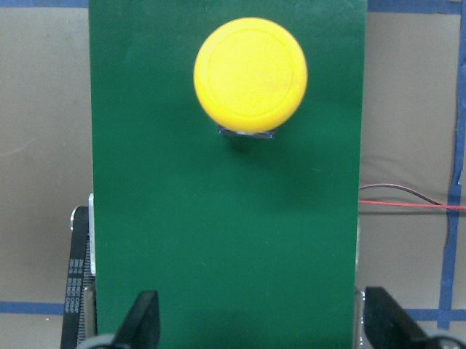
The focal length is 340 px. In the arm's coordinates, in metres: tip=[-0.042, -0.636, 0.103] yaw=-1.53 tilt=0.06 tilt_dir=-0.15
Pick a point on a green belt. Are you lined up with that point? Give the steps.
Green belt: pixel (219, 241)
Spot straight below the gripper: (254, 273)
Error right in the picture ≈ -0.019 m
Error up in the picture ≈ 0.020 m
Picture right, in the arm's axes = (cos(yaw), sin(yaw)) = (cos(-1.53), sin(-1.53)) = (0.041, -0.999)
Picture up, in the arm's axes = (-sin(yaw), cos(yaw)) = (0.999, 0.041)
Move = error right × picture right + error up × picture up = -0.019 × (0.041, -0.999) + 0.020 × (0.999, 0.041) = (0.019, 0.020) m
Target = tip + move = (-0.042, -0.636) + (0.019, 0.020) = (-0.023, -0.616) m
Distance to move = √(0.019² + 0.020²) = 0.028 m
Lined up (within 0.02 m)? 0.028 ≥ 0.02, so no
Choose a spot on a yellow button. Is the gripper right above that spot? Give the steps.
Yellow button: pixel (250, 74)
Spot straight below the gripper: (254, 273)
Error right in the picture ≈ -0.004 m
Error up in the picture ≈ 0.097 m
Picture right, in the arm's axes = (cos(yaw), sin(yaw)) = (cos(-1.53), sin(-1.53)) = (0.041, -0.999)
Picture up, in the arm's axes = (-sin(yaw), cos(yaw)) = (0.999, 0.041)
Move = error right × picture right + error up × picture up = -0.004 × (0.041, -0.999) + 0.097 × (0.999, 0.041) = (0.097, 0.008) m
Target = tip + move = (-0.042, -0.636) + (0.097, 0.008) = (0.055, -0.628) m
Distance to move = √(0.097² + 0.008²) = 0.097 m
Lined up (within 0.02 m)? 0.097 ≥ 0.02, so no
